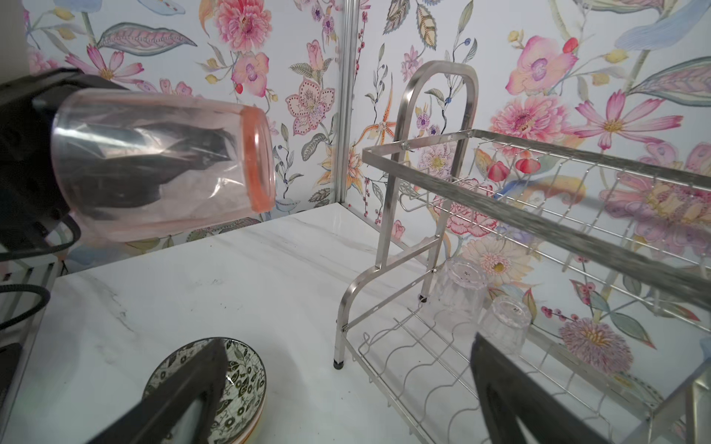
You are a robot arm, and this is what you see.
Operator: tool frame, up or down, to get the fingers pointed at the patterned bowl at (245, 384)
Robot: down
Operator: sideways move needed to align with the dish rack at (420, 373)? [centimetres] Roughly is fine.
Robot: 12 cm to the right
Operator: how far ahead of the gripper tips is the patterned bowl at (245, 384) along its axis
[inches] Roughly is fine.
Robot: 5 in
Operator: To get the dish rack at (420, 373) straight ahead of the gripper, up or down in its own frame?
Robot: down
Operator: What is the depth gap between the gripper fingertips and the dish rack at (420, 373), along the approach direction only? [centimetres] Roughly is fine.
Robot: 18 cm
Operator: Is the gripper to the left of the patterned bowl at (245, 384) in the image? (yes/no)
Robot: no
